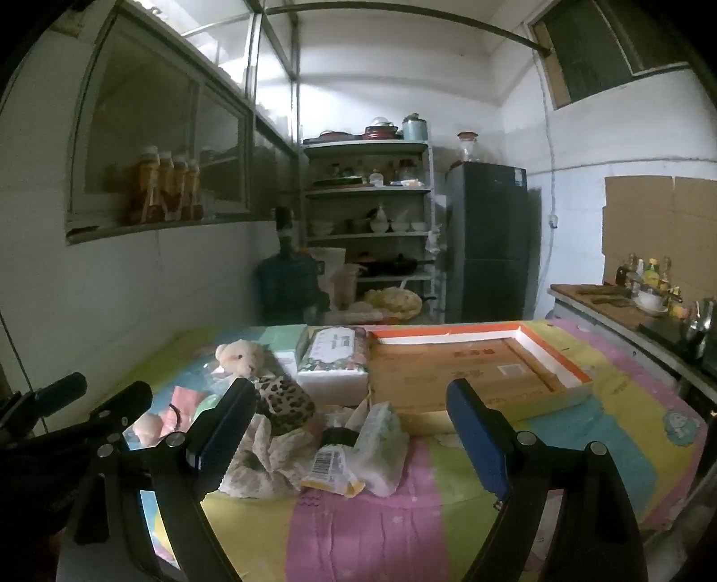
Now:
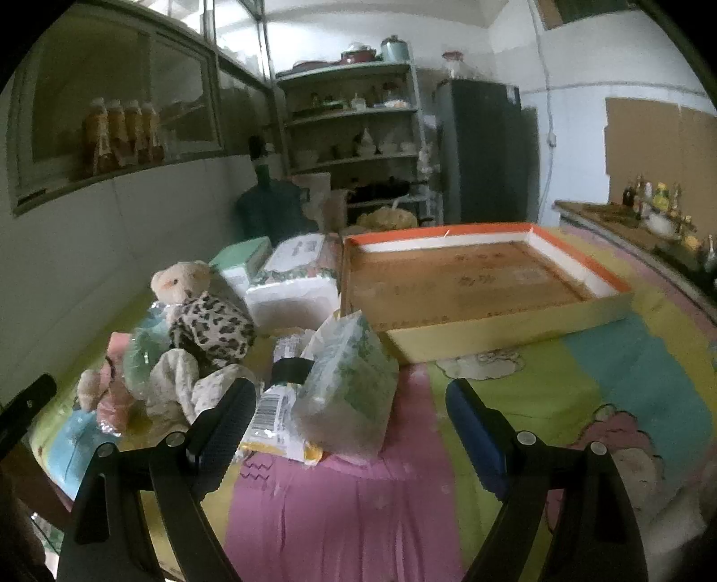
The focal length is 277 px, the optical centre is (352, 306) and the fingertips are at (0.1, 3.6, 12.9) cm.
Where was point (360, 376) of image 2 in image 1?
[388, 442]
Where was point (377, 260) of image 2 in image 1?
[390, 352]
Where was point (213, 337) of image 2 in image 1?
[285, 408]
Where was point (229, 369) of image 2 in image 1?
[297, 432]
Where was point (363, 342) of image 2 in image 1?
[391, 421]
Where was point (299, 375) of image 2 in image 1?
[345, 439]
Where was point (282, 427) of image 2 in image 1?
[334, 471]
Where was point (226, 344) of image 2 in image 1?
[294, 414]
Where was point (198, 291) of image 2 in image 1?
[258, 367]
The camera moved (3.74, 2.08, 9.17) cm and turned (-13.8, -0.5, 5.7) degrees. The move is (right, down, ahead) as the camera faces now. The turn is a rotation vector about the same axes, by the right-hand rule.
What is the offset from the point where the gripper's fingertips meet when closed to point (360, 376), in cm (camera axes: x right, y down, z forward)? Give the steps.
Match in image 1: (388, 442)
Lens distortion: too large to triangulate
Depth by eye ≈ 14.2 cm
Right of the camera = (x - centre x) × depth / focal length = (360 - 352) × 14.2 / 277 = 0.4 cm
Down from the camera = (y - centre y) × depth / focal length = (376 - 306) × 14.2 / 277 = 3.6 cm
From the fingertips = (right, down, depth) - fingertips = (0.4, 3.6, 14.2) - (0.1, 3.6, 12.9) = (0.3, 0.0, 1.3) cm
Would the fingertips close on that exact spot? maybe
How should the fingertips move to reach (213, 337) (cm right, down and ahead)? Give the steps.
Match in image 1: (285, 408)
Lens distortion: too large to triangulate
Depth by eye ≈ 16.4 cm
Right of the camera ≈ -9.1 cm
Down from the camera ≈ 2.0 cm
From the fingertips = (right, down, depth) - fingertips = (-9.1, 2.0, 16.4) - (0.1, 3.6, 12.9) = (-9.2, -1.6, 3.5) cm
Would the fingertips close on that exact spot? no
